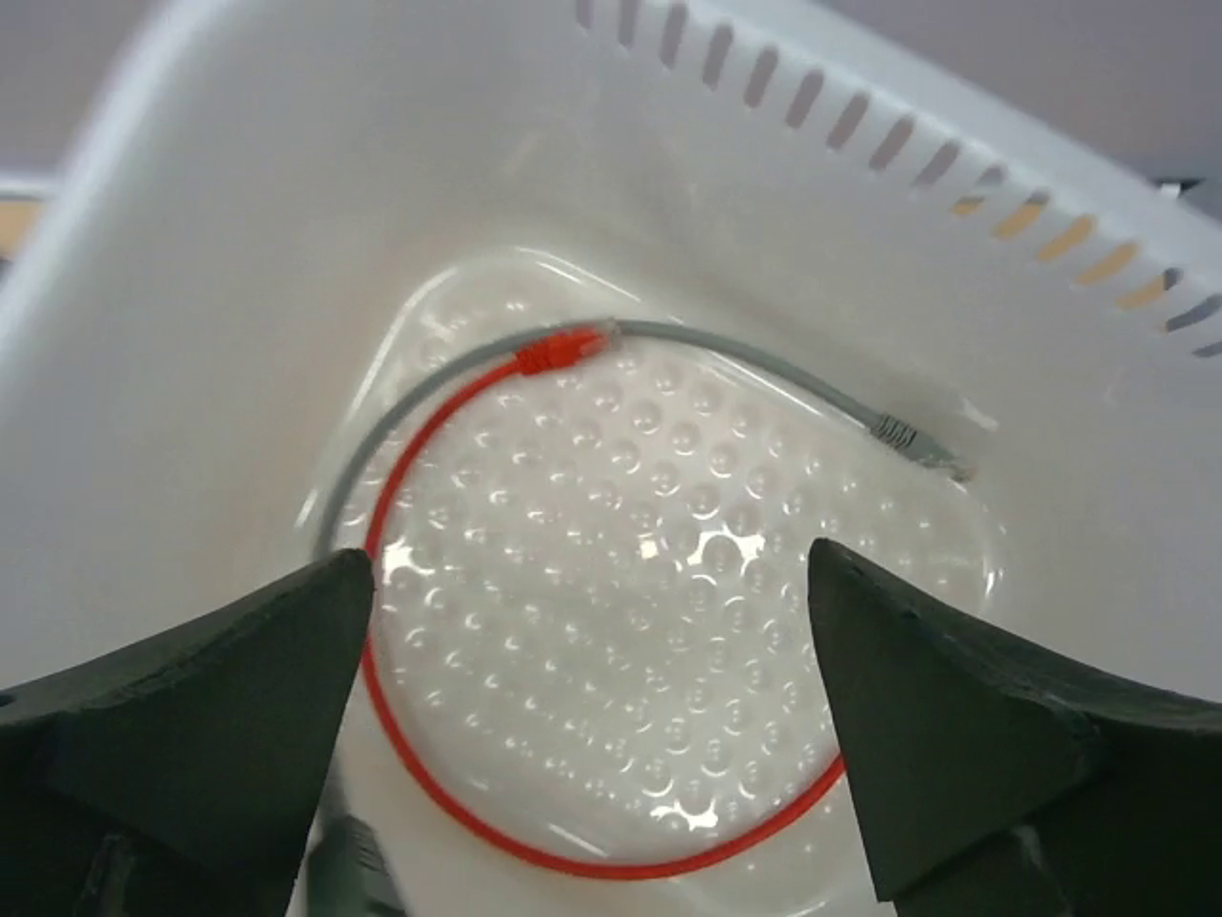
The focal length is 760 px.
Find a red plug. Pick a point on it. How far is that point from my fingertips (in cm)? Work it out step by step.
Where the fingertips would meet: pixel (588, 561), depth ≈ 14.9 cm
Red plug: pixel (558, 352), depth ≈ 30.8 cm
Forward = object depth - fingertip depth = 30.8 - 14.9 = 15.9 cm
Right of the fingertips ≈ -1.8 cm
Down from the fingertips ≈ -6.5 cm
Distance = √(forward² + right² + down²) = √(15.9² + (-1.8)² + (-6.5)²) = 17.3 cm
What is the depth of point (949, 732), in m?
0.087
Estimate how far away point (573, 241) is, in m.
0.302
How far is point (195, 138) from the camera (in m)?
0.179
